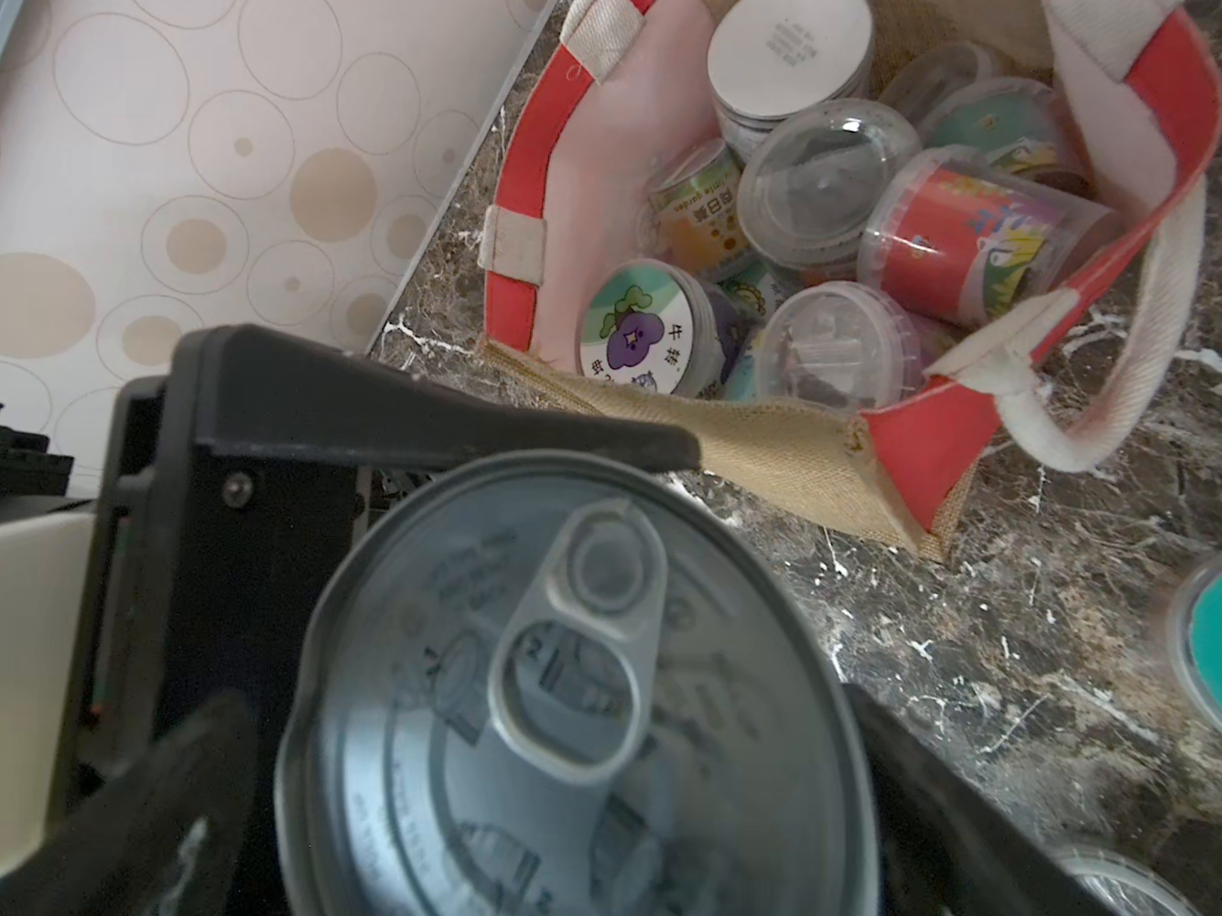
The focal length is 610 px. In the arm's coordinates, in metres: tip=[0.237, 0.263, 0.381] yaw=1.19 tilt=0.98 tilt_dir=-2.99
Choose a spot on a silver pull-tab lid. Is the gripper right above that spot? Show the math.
Silver pull-tab lid: pixel (568, 718)
Going straight down, the gripper lands at: (904, 636)
Offset right in the image ≈ 0.017 m, ignoring height (the point only appears left of the landing spot because of the viewpoint)
Offset up in the image ≈ 0.004 m
Image right, in the arm's axes = (cos(yaw), sin(yaw)) = (cos(1.19), sin(1.19)) = (0.372, 0.928)
Image up, in the arm's axes = (-sin(yaw), cos(yaw)) = (-0.928, 0.372)
Move = offset right × image right + offset up × image up = 0.017 × (0.372, 0.928) + 0.004 × (-0.928, 0.372) = (0.003, 0.017) m
Goal = tip + move = (0.237, 0.263) + (0.003, 0.017) = (0.240, 0.280) m
Distance to move = √(0.003² + 0.017²) = 0.017 m
Lined up (within 0.02 m)? 0.017 < 0.02, so yes
